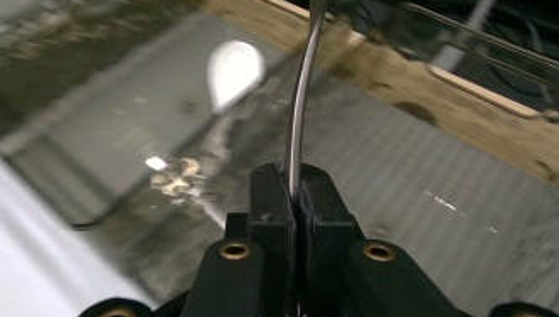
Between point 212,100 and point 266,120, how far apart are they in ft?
0.168

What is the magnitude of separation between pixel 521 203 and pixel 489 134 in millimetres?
57

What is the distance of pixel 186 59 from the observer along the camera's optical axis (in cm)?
33.6

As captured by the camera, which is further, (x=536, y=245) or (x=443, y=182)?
(x=443, y=182)

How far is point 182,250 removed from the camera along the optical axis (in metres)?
0.233

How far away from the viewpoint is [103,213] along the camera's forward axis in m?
0.243

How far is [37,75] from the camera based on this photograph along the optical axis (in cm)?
31.7

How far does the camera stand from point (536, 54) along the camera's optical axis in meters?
0.250

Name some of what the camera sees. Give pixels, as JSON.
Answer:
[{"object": "slim metal utensil", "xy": [302, 90]}]

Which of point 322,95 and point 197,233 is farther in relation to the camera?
point 322,95

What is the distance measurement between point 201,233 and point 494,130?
0.767ft

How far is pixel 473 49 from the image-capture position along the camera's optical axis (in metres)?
0.275

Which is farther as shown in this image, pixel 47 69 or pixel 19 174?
pixel 47 69

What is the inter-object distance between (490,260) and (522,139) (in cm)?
10.0

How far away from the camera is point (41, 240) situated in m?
0.231

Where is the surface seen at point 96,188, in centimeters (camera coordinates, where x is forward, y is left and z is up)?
(25.5, 13.3, -2.1)

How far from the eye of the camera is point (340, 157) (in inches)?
11.15

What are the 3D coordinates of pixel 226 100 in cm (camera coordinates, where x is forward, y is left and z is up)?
(30.0, 4.4, 4.8)
